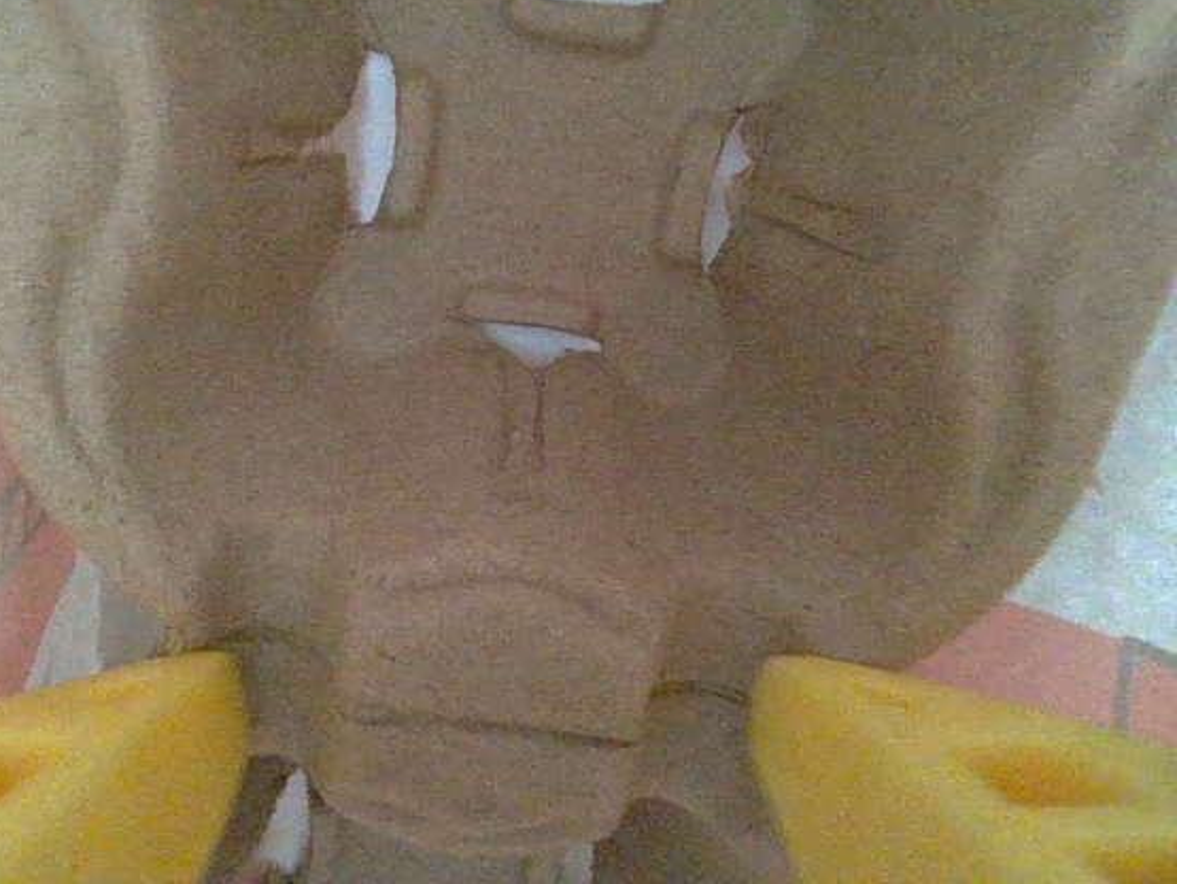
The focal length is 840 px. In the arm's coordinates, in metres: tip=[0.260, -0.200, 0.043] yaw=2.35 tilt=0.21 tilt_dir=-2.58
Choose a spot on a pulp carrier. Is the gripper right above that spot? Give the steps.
Pulp carrier: at (540, 290)
Where the gripper would land: (497, 685)
Offset right in the image ≈ 0.008 m
Offset up in the image ≈ 0.040 m
Image right, in the arm's axes = (cos(yaw), sin(yaw)) = (cos(2.35), sin(2.35)) = (-0.703, 0.711)
Image up, in the arm's axes = (-sin(yaw), cos(yaw)) = (-0.711, -0.703)
Move = offset right × image right + offset up × image up = 0.008 × (-0.703, 0.711) + 0.040 × (-0.711, -0.703) = (-0.034, -0.022) m
Target = tip + move = (0.260, -0.200) + (-0.034, -0.022) = (0.226, -0.222) m
Distance to move = √((-0.034)² + (-0.022)²) = 0.040 m
Lined up (within 0.02 m)? 0.040 ≥ 0.02, so no
